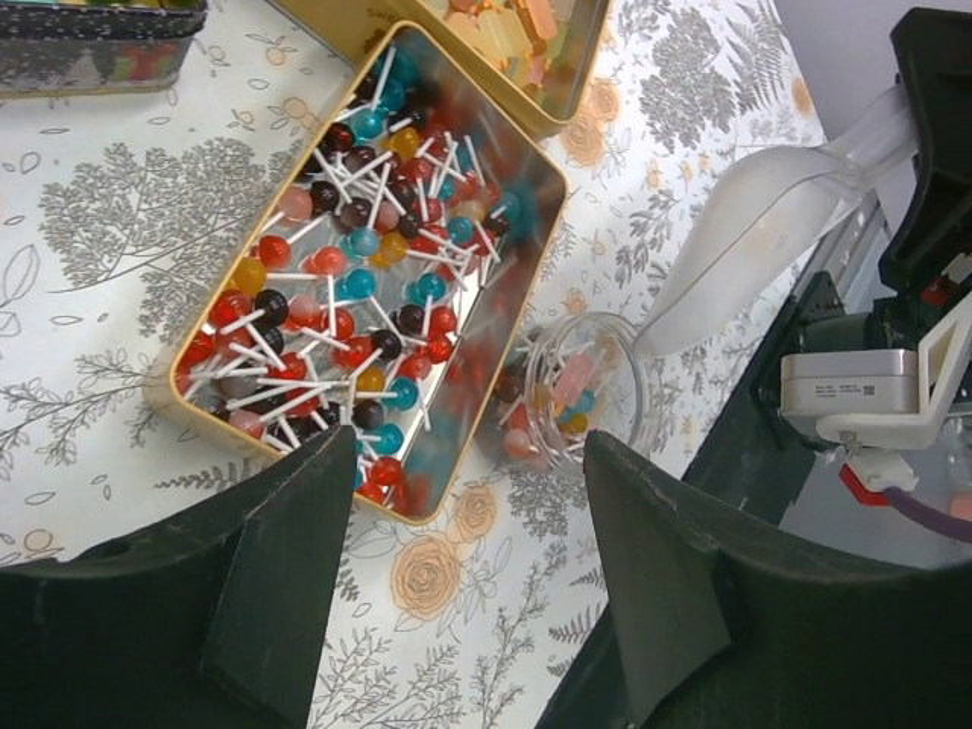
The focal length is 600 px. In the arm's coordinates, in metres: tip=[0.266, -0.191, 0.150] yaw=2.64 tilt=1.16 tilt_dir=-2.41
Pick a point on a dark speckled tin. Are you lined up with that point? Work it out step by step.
Dark speckled tin: pixel (58, 49)
Going straight down, the gripper lands at: (283, 453)
Offset right in the picture ≈ -0.095 m
Offset up in the picture ≈ 0.123 m
Picture right, in the arm's axes = (cos(yaw), sin(yaw)) = (cos(2.64), sin(2.64)) = (-0.877, 0.481)
Picture up, in the arm's axes = (-sin(yaw), cos(yaw)) = (-0.481, -0.877)
Move = offset right · picture right + offset up · picture up = -0.095 · (-0.877, 0.481) + 0.123 · (-0.481, -0.877) = (0.024, -0.154) m
Goal = tip + move = (0.266, -0.191) + (0.024, -0.154) = (0.290, -0.345) m
Distance to move = √(0.024² + (-0.154)²) = 0.156 m
Lined up (within 0.02 m)? 0.156 ≥ 0.02, so no
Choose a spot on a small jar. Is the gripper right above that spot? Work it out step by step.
Small jar: pixel (571, 378)
Going straight down, the gripper lands at: (283, 453)
Offset right in the picture ≈ 0.144 m
Offset up in the picture ≈ 0.043 m
Picture right, in the arm's axes = (cos(yaw), sin(yaw)) = (cos(2.64), sin(2.64)) = (-0.877, 0.481)
Picture up, in the arm's axes = (-sin(yaw), cos(yaw)) = (-0.481, -0.877)
Move = offset right · picture right + offset up · picture up = 0.144 · (-0.877, 0.481) + 0.043 · (-0.481, -0.877) = (-0.147, 0.032) m
Goal = tip + move = (0.266, -0.191) + (-0.147, 0.032) = (0.119, -0.159) m
Distance to move = √((-0.147)² + 0.032²) = 0.150 m
Lined up (within 0.02 m)? 0.150 ≥ 0.02, so no
